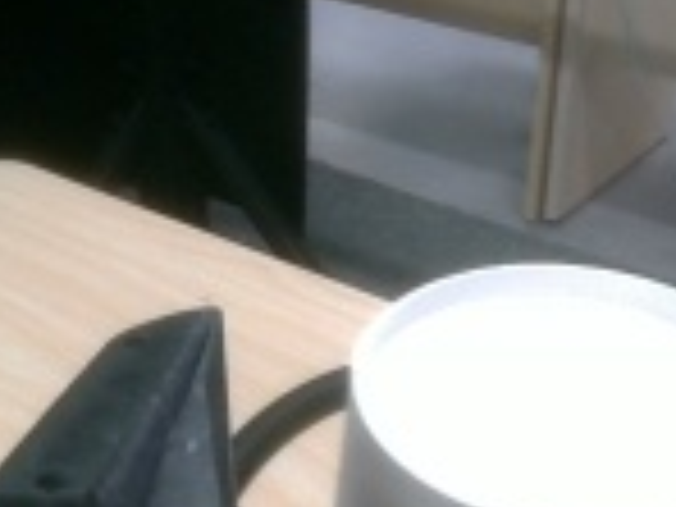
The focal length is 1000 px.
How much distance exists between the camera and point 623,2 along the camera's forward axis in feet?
4.986

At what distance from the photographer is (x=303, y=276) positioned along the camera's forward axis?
433 millimetres

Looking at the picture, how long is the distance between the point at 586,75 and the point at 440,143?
387 millimetres

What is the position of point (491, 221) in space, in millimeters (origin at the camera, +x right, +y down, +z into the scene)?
(278, -56, 1774)

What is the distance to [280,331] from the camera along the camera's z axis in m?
0.397

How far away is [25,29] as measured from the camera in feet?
4.476

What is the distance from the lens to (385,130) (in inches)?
80.49

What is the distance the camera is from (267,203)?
58.47 inches

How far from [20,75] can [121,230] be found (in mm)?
984

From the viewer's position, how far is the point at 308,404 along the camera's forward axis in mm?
152

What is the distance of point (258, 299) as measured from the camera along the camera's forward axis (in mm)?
418

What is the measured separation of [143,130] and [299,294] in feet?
3.701

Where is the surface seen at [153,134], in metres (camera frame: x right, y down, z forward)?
(-0.267, -0.173, 1.507)

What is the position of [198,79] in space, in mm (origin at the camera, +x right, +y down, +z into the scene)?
(-196, -249, 1479)

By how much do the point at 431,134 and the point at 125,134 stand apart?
736mm

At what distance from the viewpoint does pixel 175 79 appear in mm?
1460
